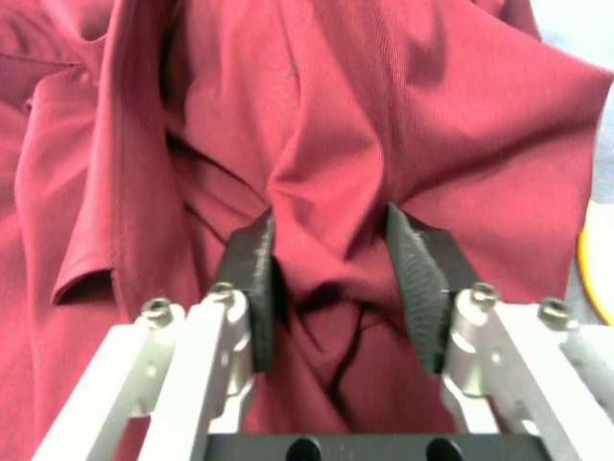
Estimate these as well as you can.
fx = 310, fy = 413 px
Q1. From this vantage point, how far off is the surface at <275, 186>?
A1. 130 mm

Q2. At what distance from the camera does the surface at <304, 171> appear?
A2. 126 mm

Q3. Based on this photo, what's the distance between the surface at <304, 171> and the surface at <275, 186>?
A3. 13 mm

